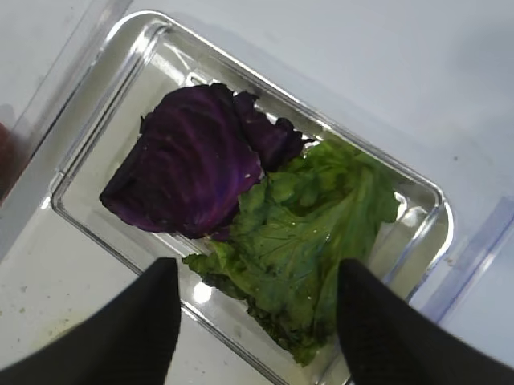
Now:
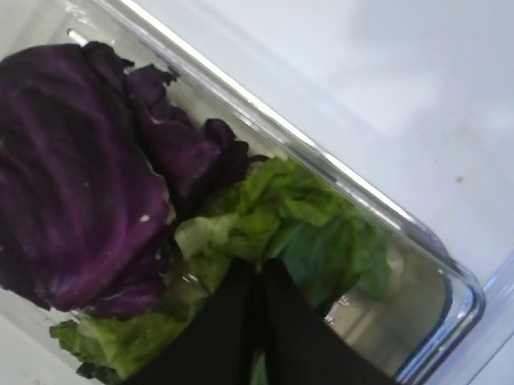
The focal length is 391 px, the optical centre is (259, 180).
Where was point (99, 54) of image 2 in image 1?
[219, 89]
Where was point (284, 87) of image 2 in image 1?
[326, 102]
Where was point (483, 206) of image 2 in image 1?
[463, 170]
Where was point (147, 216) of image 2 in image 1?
[248, 175]
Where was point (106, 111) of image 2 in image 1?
[224, 118]
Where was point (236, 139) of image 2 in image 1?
[297, 133]
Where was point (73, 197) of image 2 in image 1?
[209, 164]
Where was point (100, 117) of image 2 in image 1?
[222, 121]
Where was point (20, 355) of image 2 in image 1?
hidden
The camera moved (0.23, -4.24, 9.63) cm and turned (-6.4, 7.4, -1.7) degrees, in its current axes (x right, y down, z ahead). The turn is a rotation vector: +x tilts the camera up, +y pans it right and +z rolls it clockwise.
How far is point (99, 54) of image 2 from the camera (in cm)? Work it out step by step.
In image 1: (219, 89)
Lens distortion: small
With the camera's turn undone = (219, 89) rotated by (6.4, -7.4, 1.7) degrees = (168, 37)
Parallax in x = 168 - 99 = 69 px
Pixels from centre = 168 - 259 = -91 px
Depth = (focal length × move right - pixels from centre × move ahead) / parallax = (391 × 0.23 - (-91) × 9.63) / 69 = (89.93 - (-876.33)) / 69 = 966.26 / 69 = 14.0 cm
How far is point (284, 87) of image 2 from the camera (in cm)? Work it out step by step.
In image 1: (326, 102)
Lens distortion: small
With the camera's turn undone = (326, 102) rotated by (6.4, -7.4, 1.7) degrees = (279, 58)
Parallax in y = 58 - 87 = -29 px
Pixels from centre = 58 - 180 = -122 px
Depth = (focal length × move down - pixels from centre × move ahead) / parallax = (391 × (-4.24) - (-122) × 9.63) / (-29) = (-1657.84 - (-1174.86)) / (-29) = -482.98 / (-29) = 16.7 cm
